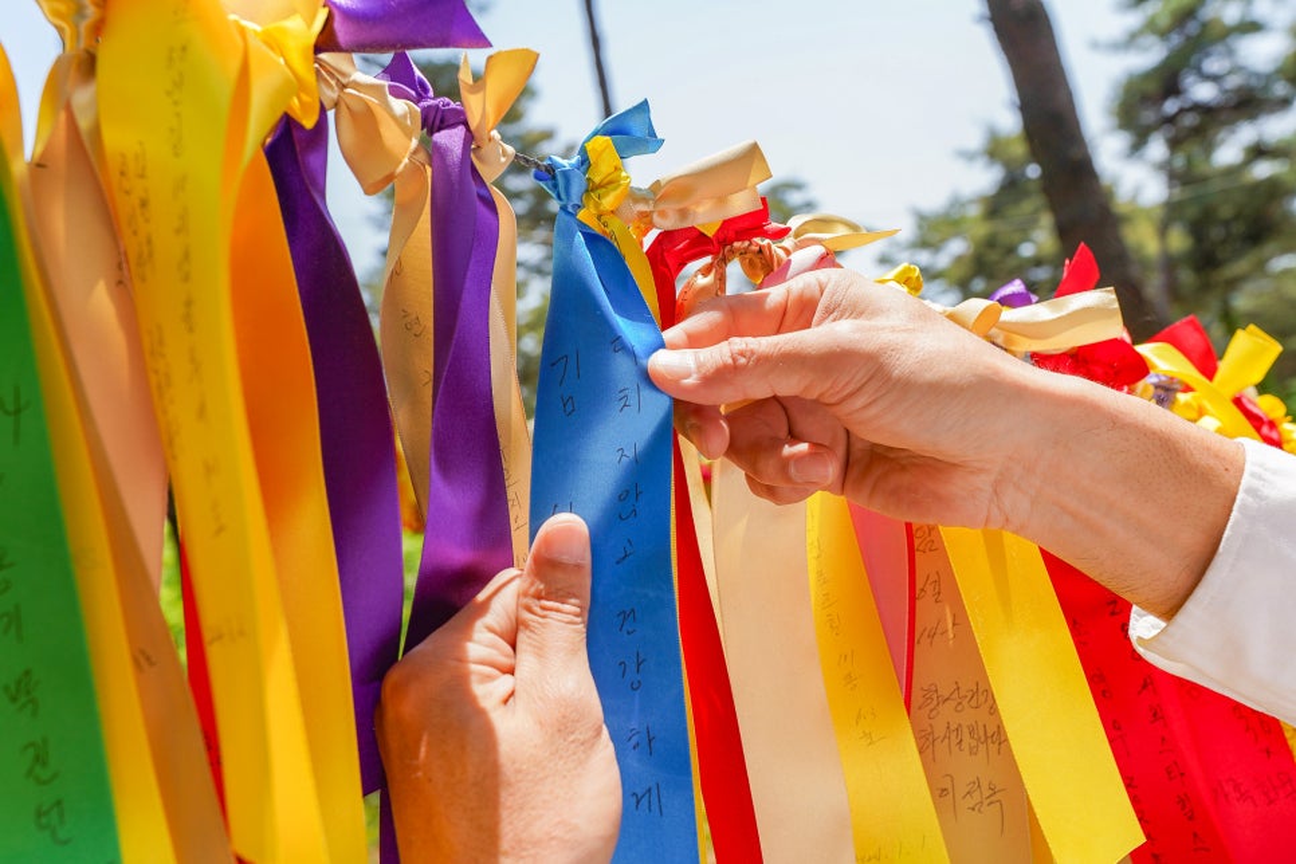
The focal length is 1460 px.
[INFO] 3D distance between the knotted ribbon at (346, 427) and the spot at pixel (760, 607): 227 millimeters.
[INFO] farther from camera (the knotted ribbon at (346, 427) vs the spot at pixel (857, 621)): The spot at pixel (857, 621).
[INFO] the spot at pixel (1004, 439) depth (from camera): 688 millimeters.
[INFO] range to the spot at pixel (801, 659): 680 millimeters.
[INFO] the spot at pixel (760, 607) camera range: 684 millimeters.
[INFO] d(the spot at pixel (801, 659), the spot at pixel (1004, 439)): 140 millimeters.
